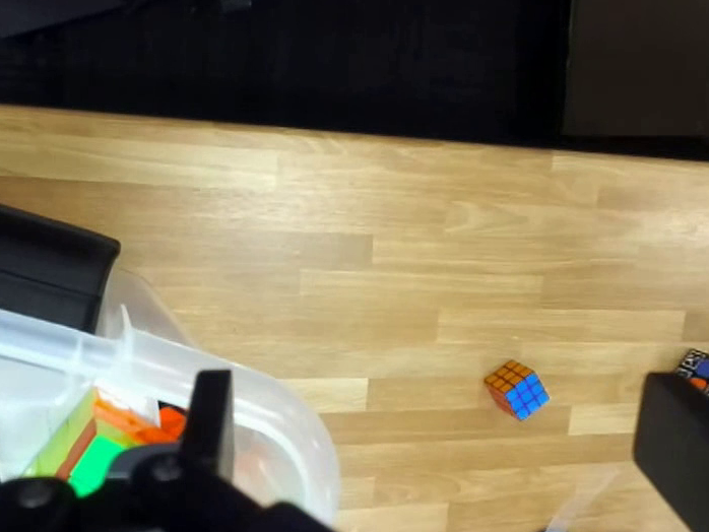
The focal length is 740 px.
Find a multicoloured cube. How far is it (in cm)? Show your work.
Pixel: (514, 385)
Edges: (500, 366), (534, 412)
Span in the image = sqrt((534 - 500)**2 + (412 - 366)**2) = 57 px
Actual span ~ 4.3 cm
Distance from the camera = focal length * actual span / span in the image = 740 * 4.3 / 57 = 55.8 cm
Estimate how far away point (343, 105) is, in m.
1.297
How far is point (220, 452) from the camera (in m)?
0.128
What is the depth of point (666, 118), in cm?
104.1
